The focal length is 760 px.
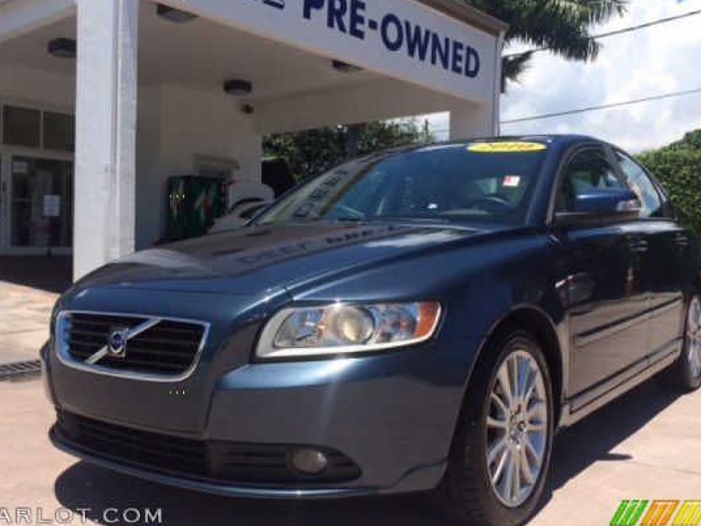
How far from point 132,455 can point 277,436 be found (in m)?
0.67

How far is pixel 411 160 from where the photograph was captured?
4177 millimetres

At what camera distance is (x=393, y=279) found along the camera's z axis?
263 centimetres

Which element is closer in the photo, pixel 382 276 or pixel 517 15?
pixel 382 276

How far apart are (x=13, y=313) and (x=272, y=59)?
620cm

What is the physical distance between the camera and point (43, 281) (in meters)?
10.3

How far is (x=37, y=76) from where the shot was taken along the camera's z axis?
1336cm

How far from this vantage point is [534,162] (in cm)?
370

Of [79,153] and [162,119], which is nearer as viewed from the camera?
[79,153]

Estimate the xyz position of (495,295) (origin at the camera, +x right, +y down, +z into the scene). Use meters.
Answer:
(0.53, 0.12, 2.82)

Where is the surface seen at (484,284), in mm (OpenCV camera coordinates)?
(491, 79, 2804)

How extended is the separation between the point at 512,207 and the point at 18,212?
41.2 feet

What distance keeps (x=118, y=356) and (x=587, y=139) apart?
279cm

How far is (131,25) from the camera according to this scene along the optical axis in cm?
687

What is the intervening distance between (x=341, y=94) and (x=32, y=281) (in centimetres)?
699

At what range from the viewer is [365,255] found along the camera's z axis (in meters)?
2.79

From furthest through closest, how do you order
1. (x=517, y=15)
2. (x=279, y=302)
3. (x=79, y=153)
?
(x=517, y=15)
(x=79, y=153)
(x=279, y=302)

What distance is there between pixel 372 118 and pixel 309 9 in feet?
17.7

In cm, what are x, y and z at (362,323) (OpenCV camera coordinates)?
(4, 20, 252)

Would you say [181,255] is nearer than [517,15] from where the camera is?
Yes

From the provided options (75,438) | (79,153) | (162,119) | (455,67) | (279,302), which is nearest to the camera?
(279,302)

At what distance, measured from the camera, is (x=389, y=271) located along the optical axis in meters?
2.66

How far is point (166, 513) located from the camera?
3043 mm
